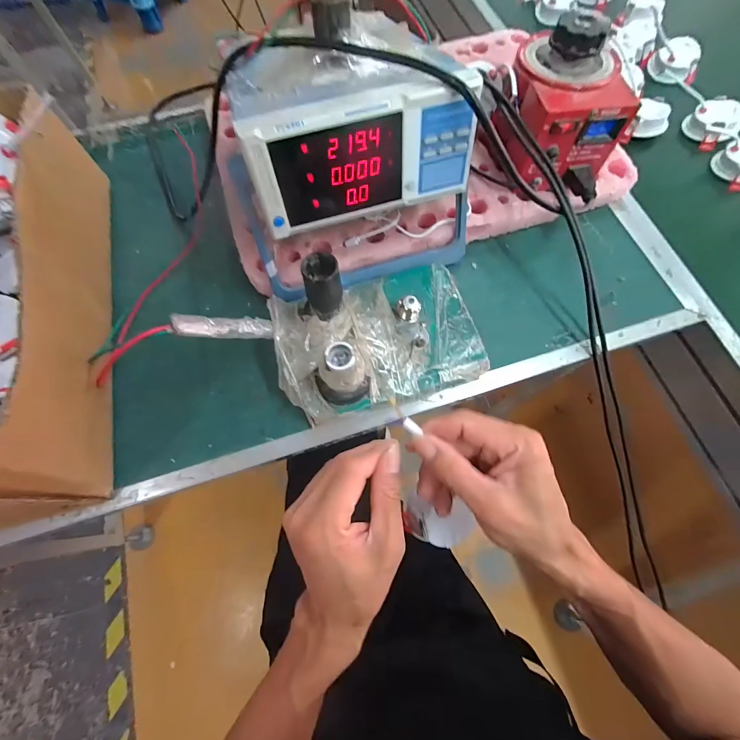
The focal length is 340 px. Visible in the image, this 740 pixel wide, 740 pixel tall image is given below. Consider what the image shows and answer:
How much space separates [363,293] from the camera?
0.417m

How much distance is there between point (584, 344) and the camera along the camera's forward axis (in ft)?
1.361

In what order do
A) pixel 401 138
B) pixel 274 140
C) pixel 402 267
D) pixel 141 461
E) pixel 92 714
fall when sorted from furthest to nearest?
1. pixel 92 714
2. pixel 402 267
3. pixel 141 461
4. pixel 401 138
5. pixel 274 140

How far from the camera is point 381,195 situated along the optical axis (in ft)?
1.125

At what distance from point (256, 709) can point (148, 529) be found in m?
0.993

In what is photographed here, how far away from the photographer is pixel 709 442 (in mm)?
477

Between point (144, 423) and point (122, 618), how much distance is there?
0.998 meters

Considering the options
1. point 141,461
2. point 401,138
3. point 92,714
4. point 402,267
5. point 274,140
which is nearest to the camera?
point 274,140

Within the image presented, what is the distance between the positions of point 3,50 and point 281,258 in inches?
56.58

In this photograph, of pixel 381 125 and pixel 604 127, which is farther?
pixel 604 127

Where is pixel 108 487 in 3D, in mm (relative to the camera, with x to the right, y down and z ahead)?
(-271, 121, 347)

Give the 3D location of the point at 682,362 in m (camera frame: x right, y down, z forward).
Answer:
(0.432, -0.010, 0.479)

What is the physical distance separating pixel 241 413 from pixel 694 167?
0.777 metres

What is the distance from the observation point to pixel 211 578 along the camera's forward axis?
39.03 inches

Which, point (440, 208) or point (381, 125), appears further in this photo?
point (440, 208)

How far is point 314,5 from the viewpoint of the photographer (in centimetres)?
29.4

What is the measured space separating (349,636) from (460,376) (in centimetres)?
26.0

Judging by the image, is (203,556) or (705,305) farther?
(203,556)

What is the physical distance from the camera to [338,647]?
0.234 m

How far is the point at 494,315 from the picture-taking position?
17.20 inches

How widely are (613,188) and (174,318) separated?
56.9 centimetres

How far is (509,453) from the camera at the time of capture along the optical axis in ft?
0.754

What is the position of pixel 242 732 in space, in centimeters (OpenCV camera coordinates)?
(-10.1, 28.7, 26.6)
